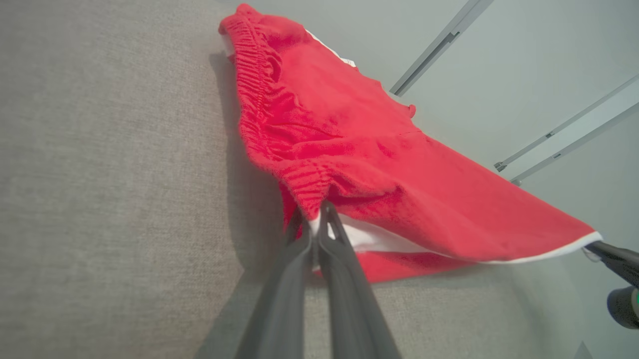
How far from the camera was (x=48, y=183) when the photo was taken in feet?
0.293

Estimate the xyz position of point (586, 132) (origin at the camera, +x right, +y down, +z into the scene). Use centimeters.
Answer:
(132.6, -28.4, 113.3)

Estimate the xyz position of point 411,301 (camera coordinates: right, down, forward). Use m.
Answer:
(0.063, 0.077, 0.166)

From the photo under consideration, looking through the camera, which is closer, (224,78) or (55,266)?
(55,266)

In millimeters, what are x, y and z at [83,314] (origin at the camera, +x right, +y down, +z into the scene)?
(-79, 42, 78)

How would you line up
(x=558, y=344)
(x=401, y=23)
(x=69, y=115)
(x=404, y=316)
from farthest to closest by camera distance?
(x=401, y=23) > (x=558, y=344) > (x=404, y=316) > (x=69, y=115)

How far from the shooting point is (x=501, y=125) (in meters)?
1.087

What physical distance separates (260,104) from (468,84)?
957 mm

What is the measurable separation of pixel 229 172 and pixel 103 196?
0.057 meters

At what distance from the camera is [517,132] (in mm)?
1172

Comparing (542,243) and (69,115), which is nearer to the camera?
(69,115)

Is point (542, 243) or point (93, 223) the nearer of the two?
point (93, 223)

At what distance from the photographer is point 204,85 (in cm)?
16.5

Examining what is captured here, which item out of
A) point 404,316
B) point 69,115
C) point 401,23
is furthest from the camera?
point 401,23

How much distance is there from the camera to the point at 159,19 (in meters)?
0.182

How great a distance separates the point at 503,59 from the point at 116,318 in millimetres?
1108

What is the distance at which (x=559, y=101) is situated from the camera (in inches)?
41.06

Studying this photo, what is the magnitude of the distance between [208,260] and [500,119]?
1.320 metres

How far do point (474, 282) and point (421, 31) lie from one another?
699 mm

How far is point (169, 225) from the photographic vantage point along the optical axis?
0.107 meters

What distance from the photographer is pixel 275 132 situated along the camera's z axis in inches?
6.07

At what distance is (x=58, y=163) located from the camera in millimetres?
94

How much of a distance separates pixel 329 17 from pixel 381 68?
22.5cm
